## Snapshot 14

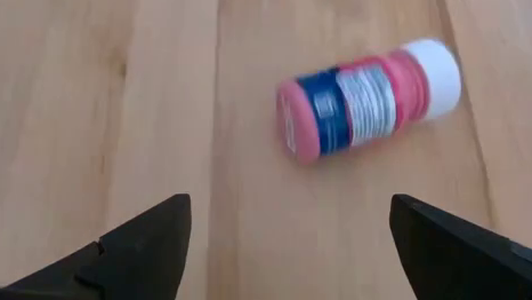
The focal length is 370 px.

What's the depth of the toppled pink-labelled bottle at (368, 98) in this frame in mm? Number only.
165

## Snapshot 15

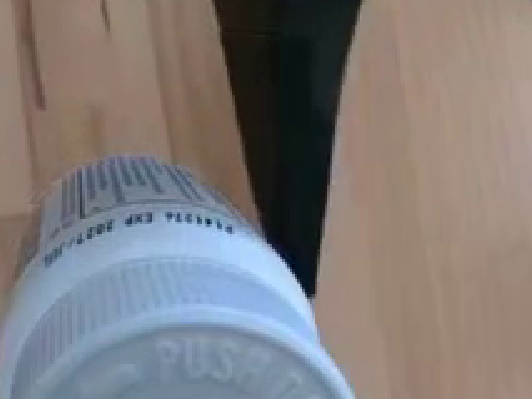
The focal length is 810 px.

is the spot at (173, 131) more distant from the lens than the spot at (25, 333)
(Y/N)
Y.

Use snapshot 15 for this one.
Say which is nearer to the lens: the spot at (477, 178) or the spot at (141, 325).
spot at (141, 325)

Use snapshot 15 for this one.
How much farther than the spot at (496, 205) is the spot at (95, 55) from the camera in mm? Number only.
123

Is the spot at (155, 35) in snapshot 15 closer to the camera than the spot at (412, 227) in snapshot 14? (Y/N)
N.

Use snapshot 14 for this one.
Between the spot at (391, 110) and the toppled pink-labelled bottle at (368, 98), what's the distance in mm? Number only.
13

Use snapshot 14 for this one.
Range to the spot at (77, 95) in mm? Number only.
184

